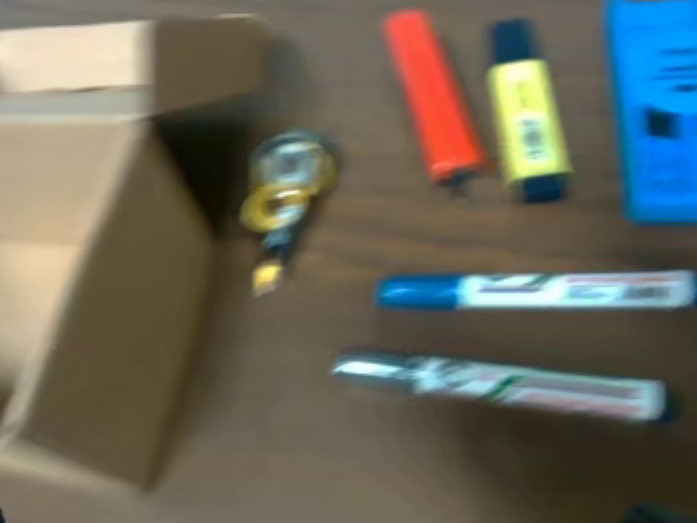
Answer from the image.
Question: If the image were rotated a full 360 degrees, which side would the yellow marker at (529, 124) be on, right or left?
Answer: right

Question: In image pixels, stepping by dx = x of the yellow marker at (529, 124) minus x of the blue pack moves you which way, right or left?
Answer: left

